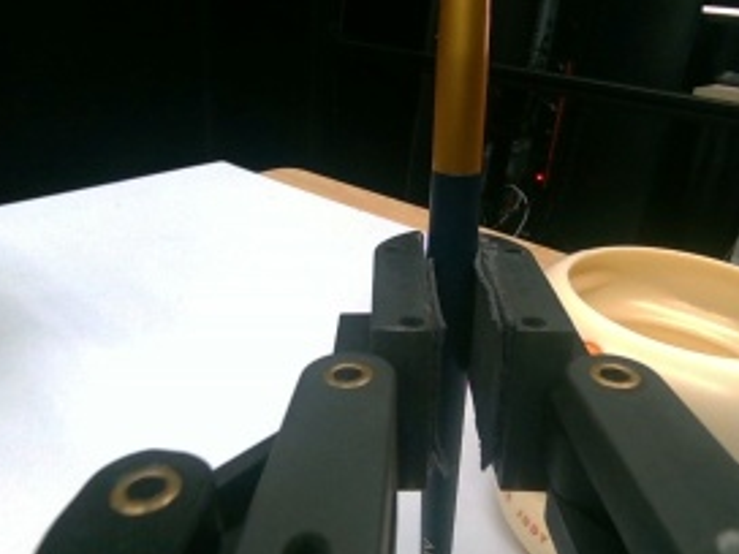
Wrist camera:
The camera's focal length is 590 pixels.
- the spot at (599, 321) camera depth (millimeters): 169
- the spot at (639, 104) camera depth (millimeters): 1018
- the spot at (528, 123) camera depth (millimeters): 1942
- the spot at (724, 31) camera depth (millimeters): 1413
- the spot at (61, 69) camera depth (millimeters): 1151
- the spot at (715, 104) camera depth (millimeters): 943
